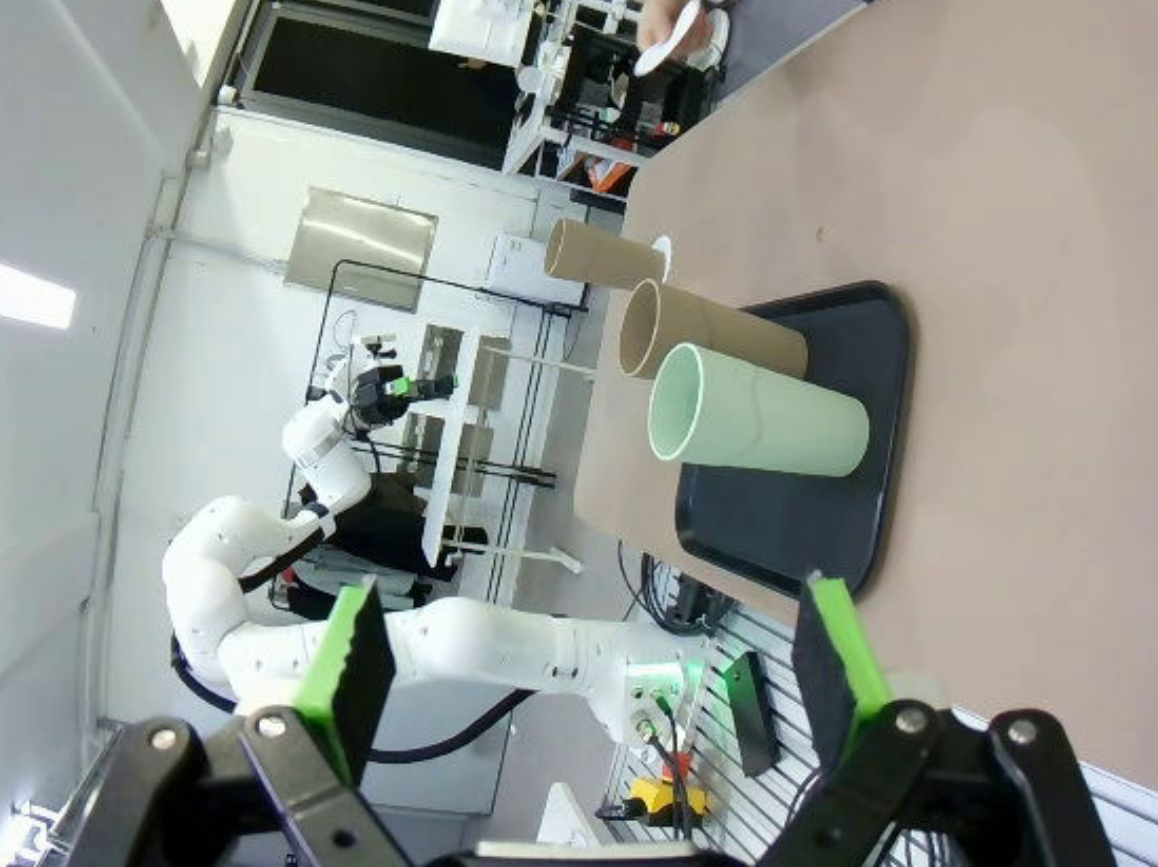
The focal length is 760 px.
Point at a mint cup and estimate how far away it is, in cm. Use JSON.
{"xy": [722, 412], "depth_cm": 51.0}
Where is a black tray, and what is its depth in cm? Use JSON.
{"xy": [773, 528], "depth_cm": 66.6}
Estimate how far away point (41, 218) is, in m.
2.493
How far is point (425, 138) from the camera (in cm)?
458.7
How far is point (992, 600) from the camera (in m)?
0.406
